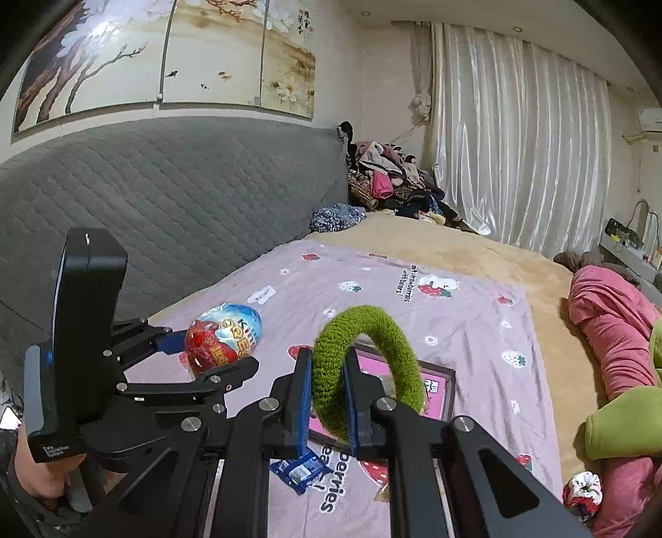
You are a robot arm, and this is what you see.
Operator: Give the depth of the point at (130, 414) relative to the camera. Measure in m. Tell me briefly.
Robot: Approximately 0.084m.
Operator: Which is closer to the camera if you compare the point at (391, 283) and the point at (442, 185)? Tell me briefly.
Robot: The point at (391, 283) is nearer the lens.
Operator: Of the two, the point at (496, 317) and the point at (384, 81), which one is farther back? Tell me briefly.
Robot: That's the point at (384, 81).
Operator: How far away from the viewer does the point at (185, 111) sit (m)? Tell me briefly.
Robot: Approximately 0.730m.
Operator: Range to the point at (460, 367) (m)? Tell me briefly.
Robot: Roughly 0.496m.
Operator: How far apart, point to point, are the point at (185, 111) and the point at (384, 81) (m)? Tell me briefly.
Robot: roughly 2.291m
